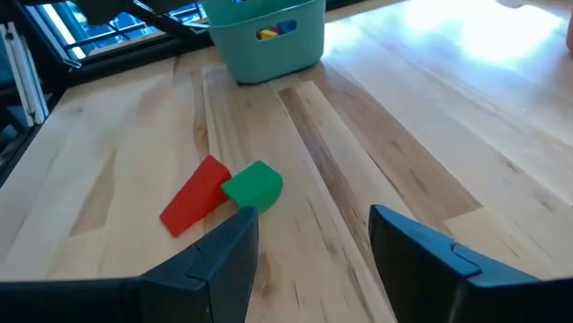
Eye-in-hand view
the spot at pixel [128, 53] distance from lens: 54 cm.
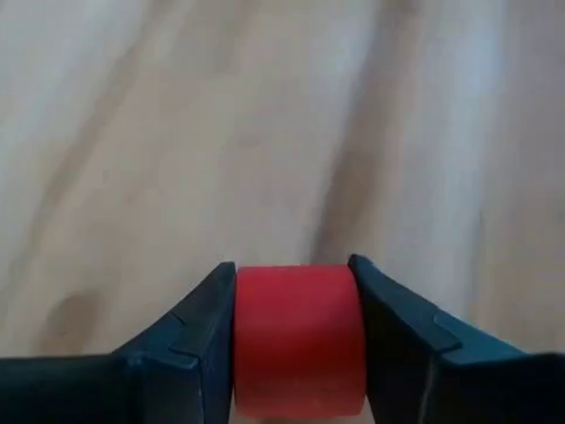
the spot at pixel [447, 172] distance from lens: 11 cm.
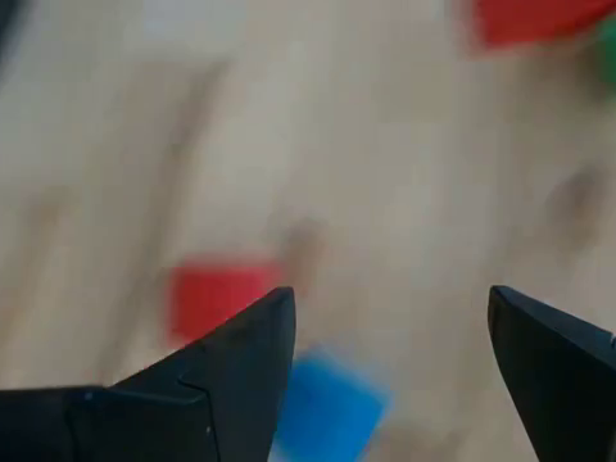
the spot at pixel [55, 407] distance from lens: 4 cm.
